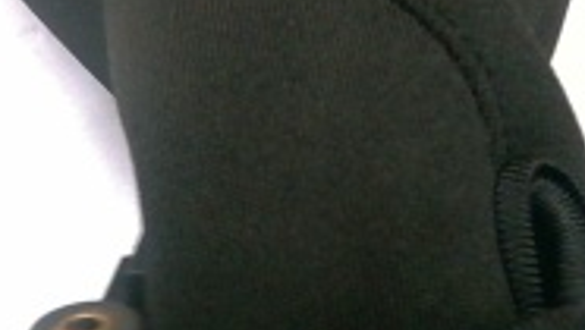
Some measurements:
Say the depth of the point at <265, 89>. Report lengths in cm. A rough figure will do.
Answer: 8 cm
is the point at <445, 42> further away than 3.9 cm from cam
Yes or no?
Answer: yes
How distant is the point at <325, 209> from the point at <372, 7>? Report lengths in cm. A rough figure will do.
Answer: 2 cm
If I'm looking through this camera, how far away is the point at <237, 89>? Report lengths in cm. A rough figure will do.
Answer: 8 cm
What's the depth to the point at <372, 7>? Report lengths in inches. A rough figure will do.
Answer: 3 in
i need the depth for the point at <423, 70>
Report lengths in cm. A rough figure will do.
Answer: 8 cm
